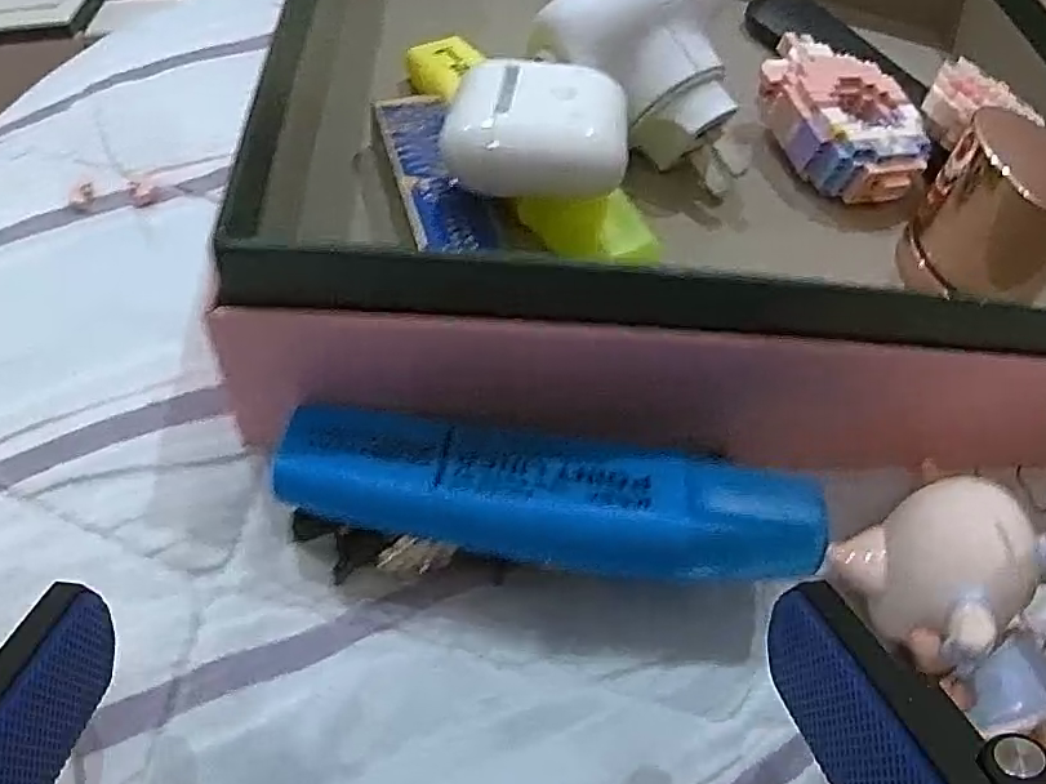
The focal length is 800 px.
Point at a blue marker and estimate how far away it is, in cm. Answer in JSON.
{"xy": [606, 509], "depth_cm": 13.3}
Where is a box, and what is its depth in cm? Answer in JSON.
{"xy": [771, 341], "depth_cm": 13.2}
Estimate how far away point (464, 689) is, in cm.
13.9
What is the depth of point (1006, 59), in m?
0.256
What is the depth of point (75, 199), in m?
0.201
